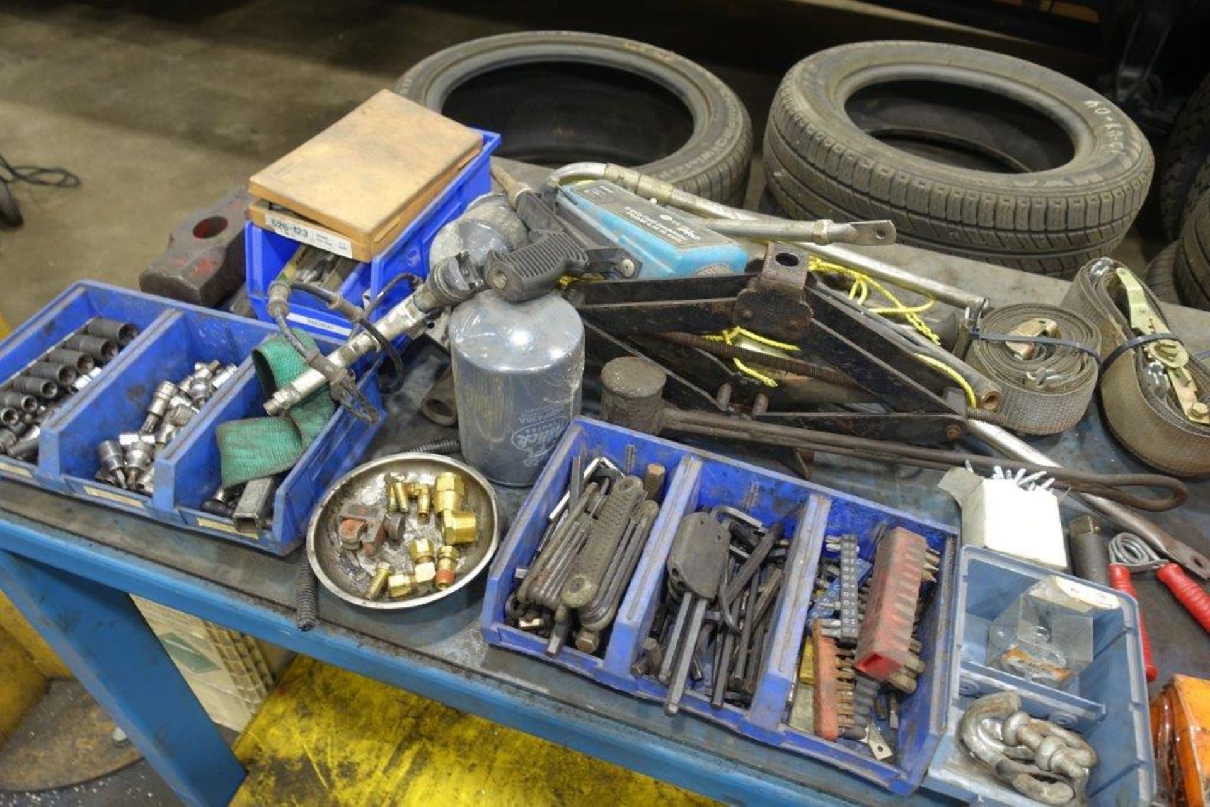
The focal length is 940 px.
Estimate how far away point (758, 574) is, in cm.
69.2
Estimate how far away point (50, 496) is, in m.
0.728
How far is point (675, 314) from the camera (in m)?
0.752
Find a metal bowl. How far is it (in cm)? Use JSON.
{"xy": [374, 492], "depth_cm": 71.8}
